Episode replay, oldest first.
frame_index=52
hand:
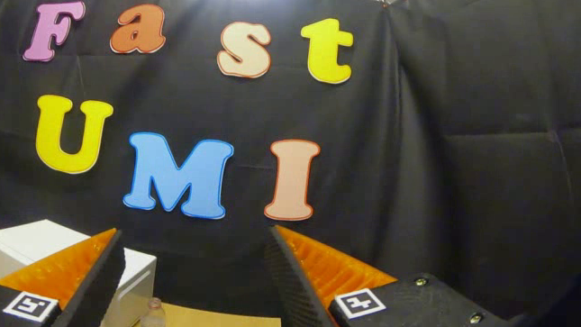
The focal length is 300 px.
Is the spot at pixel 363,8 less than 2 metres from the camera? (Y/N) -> Y
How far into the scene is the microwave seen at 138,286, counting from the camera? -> 0.575 metres
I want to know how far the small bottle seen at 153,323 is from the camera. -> 0.508 metres
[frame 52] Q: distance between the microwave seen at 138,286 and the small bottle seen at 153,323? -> 0.121 metres
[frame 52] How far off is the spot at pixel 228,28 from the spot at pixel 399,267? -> 1.110 metres
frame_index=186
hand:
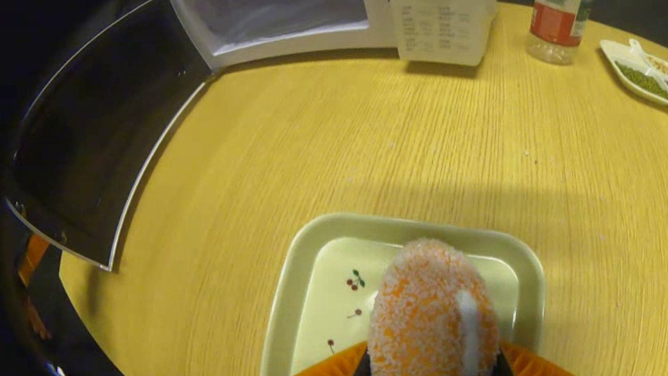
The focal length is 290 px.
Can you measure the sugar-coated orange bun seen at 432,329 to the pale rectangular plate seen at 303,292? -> 0.093 metres
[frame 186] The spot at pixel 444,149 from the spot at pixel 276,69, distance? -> 0.279 metres
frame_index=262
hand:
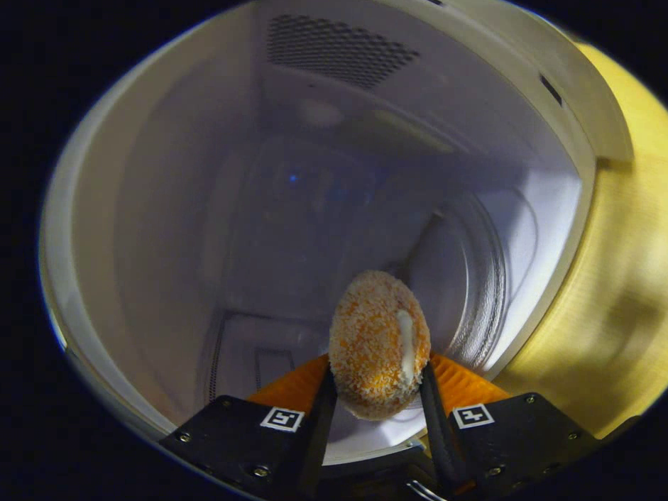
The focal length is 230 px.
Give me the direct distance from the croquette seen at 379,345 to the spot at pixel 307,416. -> 0.050 metres
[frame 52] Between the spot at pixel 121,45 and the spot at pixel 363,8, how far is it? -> 1.059 metres
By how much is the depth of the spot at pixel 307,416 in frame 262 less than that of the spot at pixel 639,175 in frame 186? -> 0.066 metres
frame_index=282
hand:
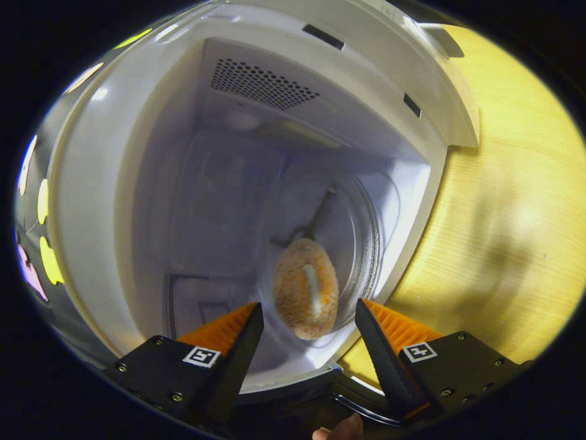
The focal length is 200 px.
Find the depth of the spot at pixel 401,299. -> 0.159 metres
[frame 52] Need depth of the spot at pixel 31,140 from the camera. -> 0.765 metres
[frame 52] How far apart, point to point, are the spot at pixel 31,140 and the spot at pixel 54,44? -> 0.489 metres
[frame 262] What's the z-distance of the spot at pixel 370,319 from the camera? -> 0.102 metres
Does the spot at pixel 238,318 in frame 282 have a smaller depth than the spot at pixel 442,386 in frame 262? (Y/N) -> N
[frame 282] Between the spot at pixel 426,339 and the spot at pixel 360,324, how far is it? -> 0.060 metres
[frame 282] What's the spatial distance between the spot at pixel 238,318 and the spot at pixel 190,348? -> 0.051 metres
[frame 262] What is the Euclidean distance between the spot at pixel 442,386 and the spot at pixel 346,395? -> 0.049 metres
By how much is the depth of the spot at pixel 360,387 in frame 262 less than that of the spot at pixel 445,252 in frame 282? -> 0.045 metres
